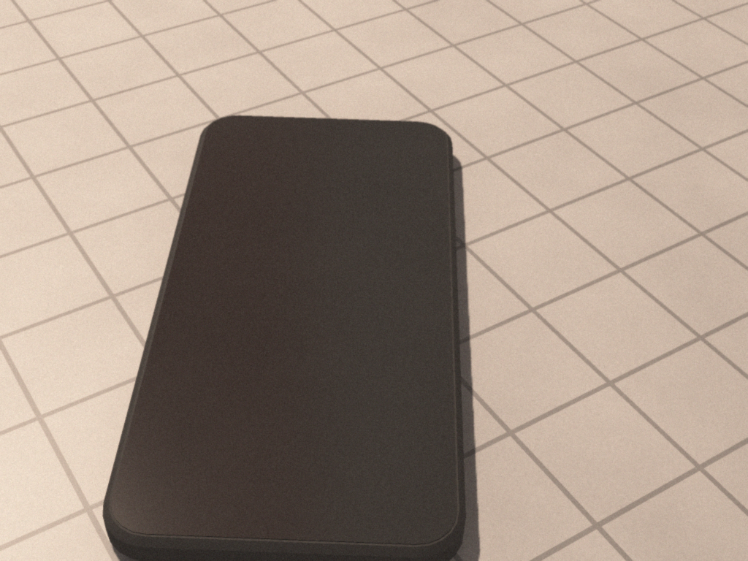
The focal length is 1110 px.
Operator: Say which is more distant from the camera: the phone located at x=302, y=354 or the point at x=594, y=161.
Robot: point at x=594, y=161
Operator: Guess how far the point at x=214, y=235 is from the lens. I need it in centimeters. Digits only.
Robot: 28.9
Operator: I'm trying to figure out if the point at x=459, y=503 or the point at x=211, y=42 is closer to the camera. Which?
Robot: point at x=459, y=503
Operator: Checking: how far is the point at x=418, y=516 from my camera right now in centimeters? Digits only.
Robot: 22.4
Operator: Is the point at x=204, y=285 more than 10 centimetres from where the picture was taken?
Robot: Yes.
